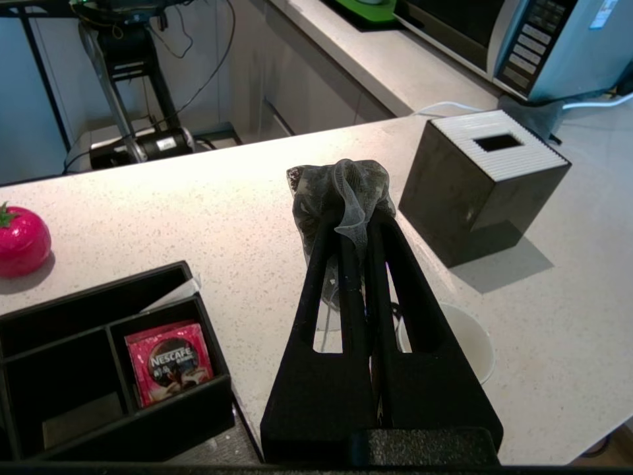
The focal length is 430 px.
Please report the distance between the lens and point <547, 169>. I need it in cm. Reply in plain English.
Answer:
The camera is 49.4 cm from point <547, 169>.
depth check: point <325, 100> vs point <491, 90>, which is farther
Reply in plain English.
Answer:
Point <325, 100> is further away.
For this image, determine the depth of point <330, 146>. I need it in cm. Reply in plain English.
Answer:
Approximately 72.1 cm.
